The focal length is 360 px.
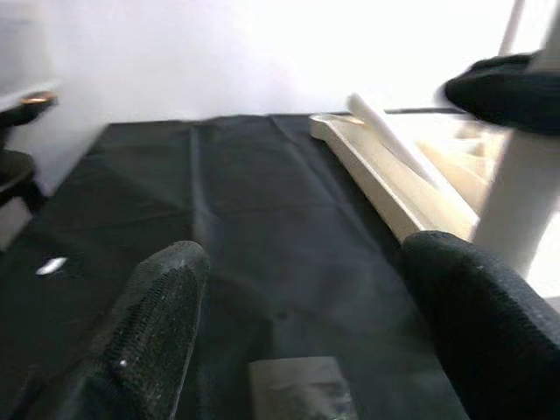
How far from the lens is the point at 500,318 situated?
0.065 metres

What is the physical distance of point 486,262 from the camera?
0.073 meters

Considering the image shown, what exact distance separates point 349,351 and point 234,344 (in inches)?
2.97

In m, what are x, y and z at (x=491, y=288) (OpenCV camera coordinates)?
(0.040, 0.015, 0.068)

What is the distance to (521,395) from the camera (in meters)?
0.061

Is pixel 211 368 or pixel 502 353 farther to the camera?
pixel 211 368

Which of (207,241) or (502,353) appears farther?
(207,241)

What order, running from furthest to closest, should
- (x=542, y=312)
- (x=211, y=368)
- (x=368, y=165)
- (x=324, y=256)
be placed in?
(x=368, y=165) → (x=324, y=256) → (x=211, y=368) → (x=542, y=312)

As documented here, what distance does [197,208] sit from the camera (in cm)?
39.5

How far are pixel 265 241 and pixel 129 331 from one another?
281mm

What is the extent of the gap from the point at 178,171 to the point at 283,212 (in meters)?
0.180

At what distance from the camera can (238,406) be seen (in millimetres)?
193

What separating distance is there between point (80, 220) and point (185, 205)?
4.27 inches

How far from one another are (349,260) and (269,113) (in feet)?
1.923

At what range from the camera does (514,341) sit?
0.062m

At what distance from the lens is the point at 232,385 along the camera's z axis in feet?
0.674

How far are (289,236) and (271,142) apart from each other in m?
0.285

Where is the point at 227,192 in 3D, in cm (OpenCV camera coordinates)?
(-6.7, -2.2, 43.2)

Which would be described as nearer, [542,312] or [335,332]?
[542,312]

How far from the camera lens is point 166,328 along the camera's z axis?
0.071m

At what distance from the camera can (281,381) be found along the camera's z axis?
0.206 meters

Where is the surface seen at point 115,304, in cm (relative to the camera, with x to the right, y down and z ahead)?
(-3.2, 1.8, 6.7)

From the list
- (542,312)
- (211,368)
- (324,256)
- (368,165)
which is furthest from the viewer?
(368,165)
